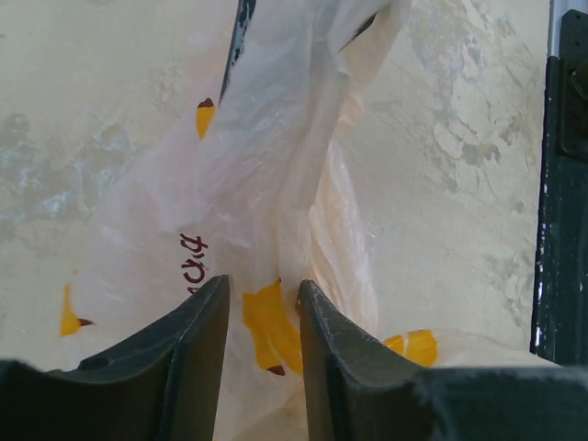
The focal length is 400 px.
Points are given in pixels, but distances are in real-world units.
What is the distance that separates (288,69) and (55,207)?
0.286 m

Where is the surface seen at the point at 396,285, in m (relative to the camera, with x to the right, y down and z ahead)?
(0.096, 0.061, 0.374)

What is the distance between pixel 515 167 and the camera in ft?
1.431

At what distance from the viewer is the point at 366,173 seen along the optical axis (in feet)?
1.299

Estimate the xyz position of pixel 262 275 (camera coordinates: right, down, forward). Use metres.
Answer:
(-0.012, 0.020, 0.146)

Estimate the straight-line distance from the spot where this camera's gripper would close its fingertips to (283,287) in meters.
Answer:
0.008

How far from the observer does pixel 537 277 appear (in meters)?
0.408

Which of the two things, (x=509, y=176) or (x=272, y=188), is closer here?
(x=272, y=188)

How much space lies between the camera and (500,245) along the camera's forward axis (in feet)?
1.341

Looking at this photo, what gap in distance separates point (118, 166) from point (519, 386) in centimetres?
36.3

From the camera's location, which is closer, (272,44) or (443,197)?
(272,44)

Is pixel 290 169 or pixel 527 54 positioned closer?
pixel 290 169

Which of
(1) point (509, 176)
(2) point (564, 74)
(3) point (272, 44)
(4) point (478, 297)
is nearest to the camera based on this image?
(3) point (272, 44)

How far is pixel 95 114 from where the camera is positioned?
351 millimetres

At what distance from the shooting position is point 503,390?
0.108 ft

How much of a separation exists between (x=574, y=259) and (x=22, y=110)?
1.830 ft

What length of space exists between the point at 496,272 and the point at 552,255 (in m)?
0.070

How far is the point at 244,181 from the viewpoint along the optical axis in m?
0.140

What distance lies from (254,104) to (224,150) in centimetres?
1.9

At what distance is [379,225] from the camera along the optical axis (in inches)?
15.17

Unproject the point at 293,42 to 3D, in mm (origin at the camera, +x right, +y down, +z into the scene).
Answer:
(0, -55, 122)

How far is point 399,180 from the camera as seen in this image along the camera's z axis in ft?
1.318

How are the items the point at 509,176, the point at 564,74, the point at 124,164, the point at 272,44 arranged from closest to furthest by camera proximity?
1. the point at 272,44
2. the point at 124,164
3. the point at 509,176
4. the point at 564,74

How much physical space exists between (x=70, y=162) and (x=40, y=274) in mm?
98

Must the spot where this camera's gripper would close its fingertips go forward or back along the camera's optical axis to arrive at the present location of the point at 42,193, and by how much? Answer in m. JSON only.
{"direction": "forward", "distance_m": 0.178}

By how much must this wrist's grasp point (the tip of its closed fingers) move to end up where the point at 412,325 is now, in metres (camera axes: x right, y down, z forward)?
(0.122, 0.072, 0.221)

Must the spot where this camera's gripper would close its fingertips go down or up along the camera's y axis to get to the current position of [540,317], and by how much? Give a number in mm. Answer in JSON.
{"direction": "down", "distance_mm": 71}
